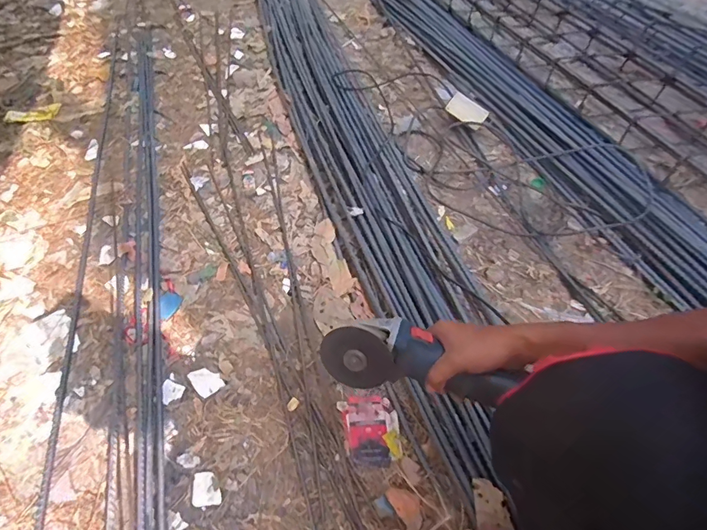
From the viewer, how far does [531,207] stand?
1017 mm

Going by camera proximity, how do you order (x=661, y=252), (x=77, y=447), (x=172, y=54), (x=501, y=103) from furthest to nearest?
(x=172, y=54) > (x=501, y=103) > (x=661, y=252) > (x=77, y=447)

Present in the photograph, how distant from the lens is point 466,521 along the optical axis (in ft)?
1.980

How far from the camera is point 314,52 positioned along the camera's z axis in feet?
4.503

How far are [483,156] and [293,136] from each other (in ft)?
1.611

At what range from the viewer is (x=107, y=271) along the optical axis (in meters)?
0.860

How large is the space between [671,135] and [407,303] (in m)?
0.874

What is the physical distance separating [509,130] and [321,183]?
51.2cm

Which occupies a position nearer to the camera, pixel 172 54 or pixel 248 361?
pixel 248 361

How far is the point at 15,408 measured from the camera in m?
0.676

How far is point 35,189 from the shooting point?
0.975m

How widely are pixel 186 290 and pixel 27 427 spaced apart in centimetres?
34.5

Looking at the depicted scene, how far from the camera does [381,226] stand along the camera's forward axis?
0.926 metres

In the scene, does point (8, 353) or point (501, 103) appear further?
point (501, 103)

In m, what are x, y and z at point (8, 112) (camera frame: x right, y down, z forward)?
(-0.990, -0.438, 1.139)

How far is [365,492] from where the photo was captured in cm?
63.4

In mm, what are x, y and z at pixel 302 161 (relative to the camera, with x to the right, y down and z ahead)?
(-132, -264, 1089)

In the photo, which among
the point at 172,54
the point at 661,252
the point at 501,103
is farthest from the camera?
the point at 172,54

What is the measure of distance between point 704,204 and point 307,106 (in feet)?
3.151

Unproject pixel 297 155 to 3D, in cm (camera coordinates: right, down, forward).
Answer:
(-14.9, -28.3, 110.6)

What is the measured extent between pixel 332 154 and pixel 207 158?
325mm

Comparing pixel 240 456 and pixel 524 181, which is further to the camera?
pixel 524 181

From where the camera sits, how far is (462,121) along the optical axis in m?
1.146
